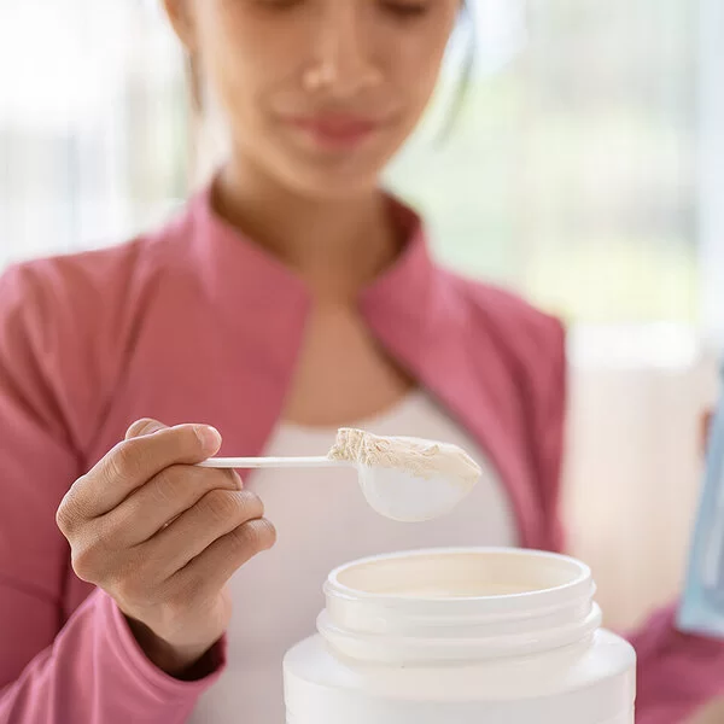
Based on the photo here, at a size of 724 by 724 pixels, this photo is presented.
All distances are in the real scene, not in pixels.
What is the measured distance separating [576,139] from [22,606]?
70.6 inches

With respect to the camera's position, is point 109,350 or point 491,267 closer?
point 109,350

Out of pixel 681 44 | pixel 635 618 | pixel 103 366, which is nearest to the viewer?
pixel 103 366

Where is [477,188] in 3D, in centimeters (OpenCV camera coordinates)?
(26, -39, 223)

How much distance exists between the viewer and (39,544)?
0.51 m

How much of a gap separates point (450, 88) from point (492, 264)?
0.44 metres

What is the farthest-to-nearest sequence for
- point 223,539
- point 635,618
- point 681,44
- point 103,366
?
point 681,44 → point 635,618 → point 103,366 → point 223,539

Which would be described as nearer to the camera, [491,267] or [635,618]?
[635,618]

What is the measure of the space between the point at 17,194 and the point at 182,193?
1.09 ft

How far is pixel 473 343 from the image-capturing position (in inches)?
28.3

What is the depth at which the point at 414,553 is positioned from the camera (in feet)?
1.51

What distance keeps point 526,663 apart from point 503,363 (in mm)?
375

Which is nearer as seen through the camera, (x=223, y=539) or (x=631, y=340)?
(x=223, y=539)

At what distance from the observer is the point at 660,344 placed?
2059 millimetres

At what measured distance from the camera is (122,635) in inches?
16.1

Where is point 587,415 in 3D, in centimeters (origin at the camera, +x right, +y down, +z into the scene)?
(44, 10, 194)

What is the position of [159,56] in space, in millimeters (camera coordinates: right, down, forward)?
(-420, -636, 2064)

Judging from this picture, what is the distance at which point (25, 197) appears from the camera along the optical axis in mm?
2010

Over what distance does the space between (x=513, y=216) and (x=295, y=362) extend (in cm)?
165

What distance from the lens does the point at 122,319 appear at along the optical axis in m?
0.60

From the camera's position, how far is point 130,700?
16.5 inches

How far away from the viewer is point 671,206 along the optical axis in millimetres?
2064

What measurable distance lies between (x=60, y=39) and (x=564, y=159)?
3.45ft
